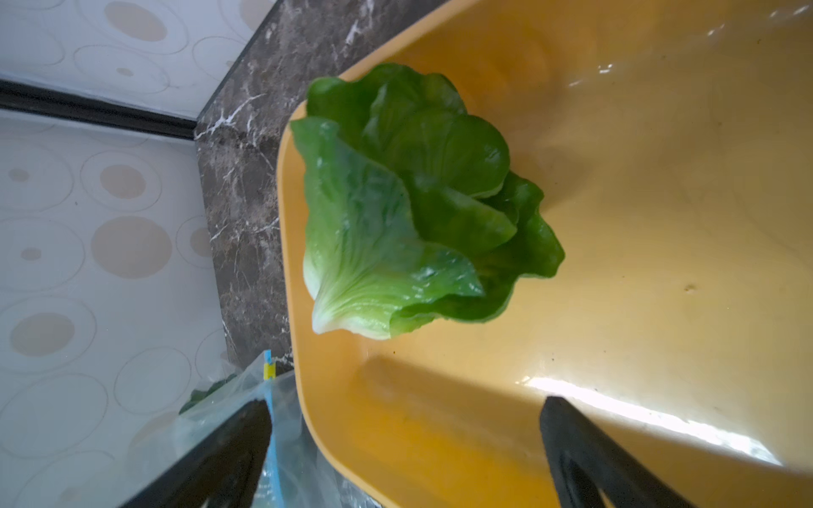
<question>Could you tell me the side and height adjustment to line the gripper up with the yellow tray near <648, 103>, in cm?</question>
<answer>right 11.5 / up 8.7</answer>
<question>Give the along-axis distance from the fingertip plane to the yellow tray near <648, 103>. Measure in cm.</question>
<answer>9.0</answer>
